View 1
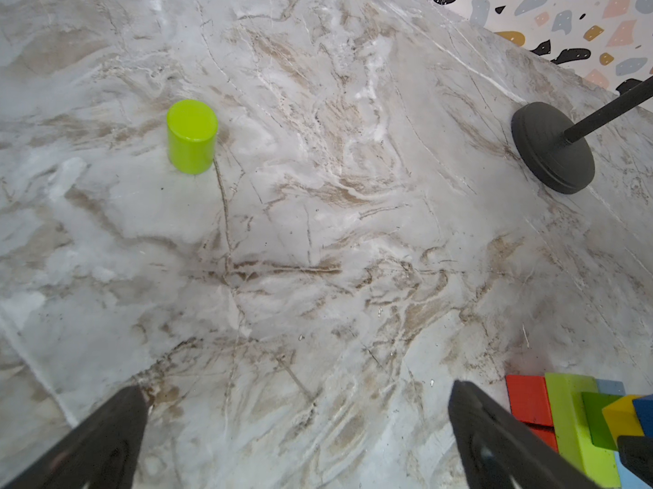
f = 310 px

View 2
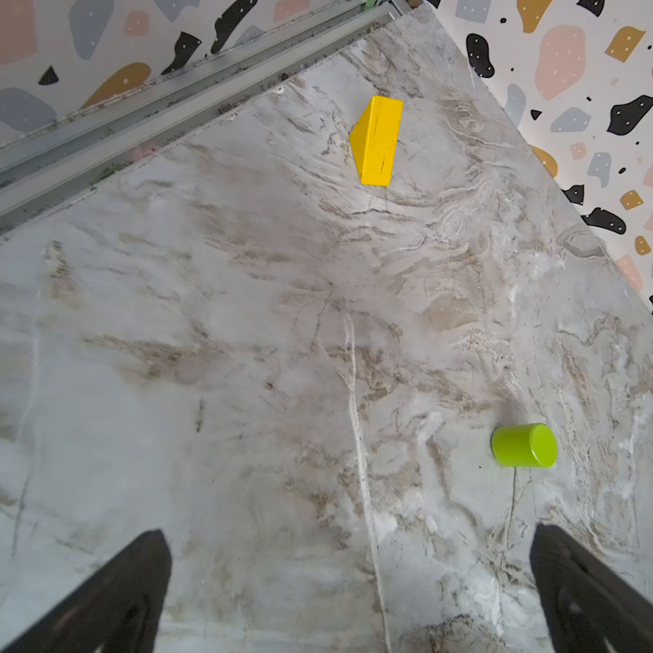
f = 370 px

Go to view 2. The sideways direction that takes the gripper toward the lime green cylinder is right.
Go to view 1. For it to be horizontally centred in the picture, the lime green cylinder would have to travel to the right.
